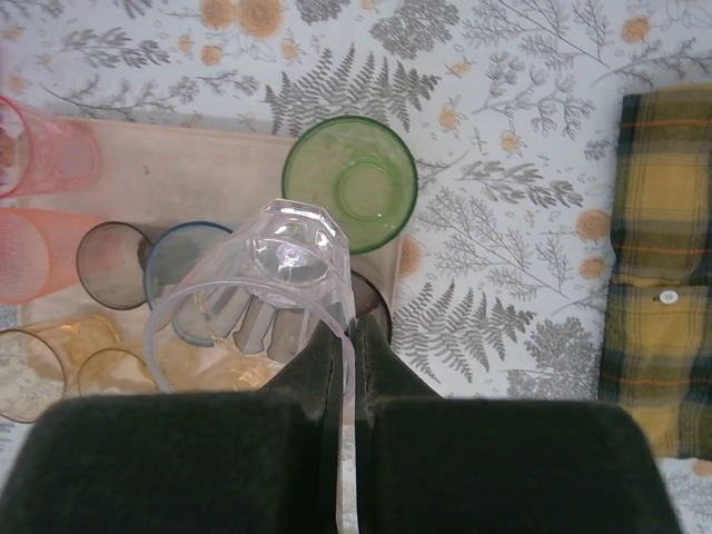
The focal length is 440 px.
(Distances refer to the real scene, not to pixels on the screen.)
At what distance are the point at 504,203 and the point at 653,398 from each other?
213mm

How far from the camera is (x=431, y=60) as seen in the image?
381 mm

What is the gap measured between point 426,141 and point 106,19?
0.320m

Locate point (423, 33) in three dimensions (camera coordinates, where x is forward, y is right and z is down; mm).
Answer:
(378, 57, -201)

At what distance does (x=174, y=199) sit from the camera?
1.381 feet

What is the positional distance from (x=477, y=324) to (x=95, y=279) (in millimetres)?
343

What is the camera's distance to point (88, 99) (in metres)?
0.418

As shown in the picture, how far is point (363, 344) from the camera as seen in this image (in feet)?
0.363

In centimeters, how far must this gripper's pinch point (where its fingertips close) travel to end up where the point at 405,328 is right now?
27.7

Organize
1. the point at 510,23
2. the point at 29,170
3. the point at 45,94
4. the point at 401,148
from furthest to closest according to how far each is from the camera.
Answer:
the point at 45,94, the point at 510,23, the point at 29,170, the point at 401,148

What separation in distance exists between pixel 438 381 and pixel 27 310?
17.02 inches

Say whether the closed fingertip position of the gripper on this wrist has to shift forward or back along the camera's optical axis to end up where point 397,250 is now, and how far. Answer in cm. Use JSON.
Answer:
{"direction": "forward", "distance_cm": 25.4}

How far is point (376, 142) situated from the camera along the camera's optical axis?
0.260 m

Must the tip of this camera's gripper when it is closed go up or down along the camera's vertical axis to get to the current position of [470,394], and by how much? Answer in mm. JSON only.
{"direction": "down", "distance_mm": 106}

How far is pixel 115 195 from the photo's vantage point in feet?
1.399

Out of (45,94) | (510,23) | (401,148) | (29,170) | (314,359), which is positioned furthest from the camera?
(45,94)

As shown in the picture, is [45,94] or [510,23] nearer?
[510,23]

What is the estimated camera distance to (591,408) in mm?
35

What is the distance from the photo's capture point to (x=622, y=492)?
0.031 metres

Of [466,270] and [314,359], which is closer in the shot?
[314,359]

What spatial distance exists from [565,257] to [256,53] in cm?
33.6

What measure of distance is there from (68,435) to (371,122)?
0.807ft

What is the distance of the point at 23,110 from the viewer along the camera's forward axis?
0.334 metres

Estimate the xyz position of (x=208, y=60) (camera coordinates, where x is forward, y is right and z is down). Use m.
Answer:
(0.401, -0.138, -0.189)

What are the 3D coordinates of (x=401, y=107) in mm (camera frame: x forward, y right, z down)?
(389, 38, -141)

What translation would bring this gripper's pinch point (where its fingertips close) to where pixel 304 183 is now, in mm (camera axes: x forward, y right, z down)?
(117, -31, -69)

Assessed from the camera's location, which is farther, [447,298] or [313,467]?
[447,298]
